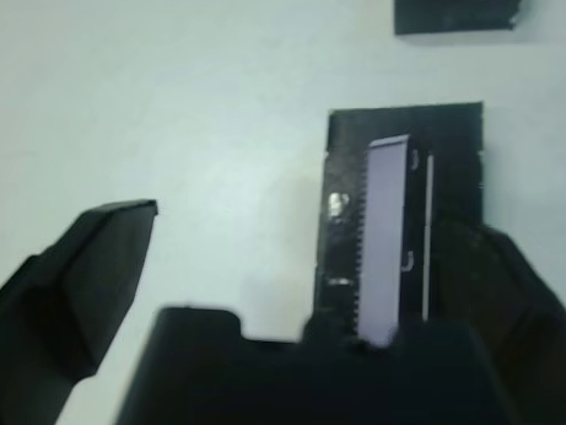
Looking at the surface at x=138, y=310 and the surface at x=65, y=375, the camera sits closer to the surface at x=65, y=375.
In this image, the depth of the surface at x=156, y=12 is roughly 22.4 cm.
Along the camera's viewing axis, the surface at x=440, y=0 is 15.1 cm out.
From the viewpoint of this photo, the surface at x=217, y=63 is 20.1 cm away.
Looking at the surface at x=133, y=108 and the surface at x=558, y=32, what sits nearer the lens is the surface at x=558, y=32.
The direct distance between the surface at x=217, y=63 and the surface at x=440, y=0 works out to 11.0 cm.
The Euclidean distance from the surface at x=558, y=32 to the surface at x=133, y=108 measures 20.7 cm.
